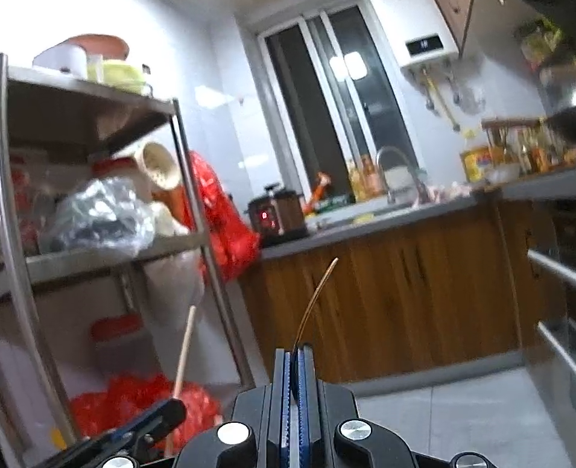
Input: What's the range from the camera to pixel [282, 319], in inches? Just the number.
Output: 67.0
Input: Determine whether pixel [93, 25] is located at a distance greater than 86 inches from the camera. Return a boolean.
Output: false
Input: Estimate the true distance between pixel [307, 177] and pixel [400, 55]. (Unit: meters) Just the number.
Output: 0.945
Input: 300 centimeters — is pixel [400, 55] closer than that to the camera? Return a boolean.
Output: true
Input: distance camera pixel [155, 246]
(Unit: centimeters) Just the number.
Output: 76.6
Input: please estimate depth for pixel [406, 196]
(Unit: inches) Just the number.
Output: 73.7
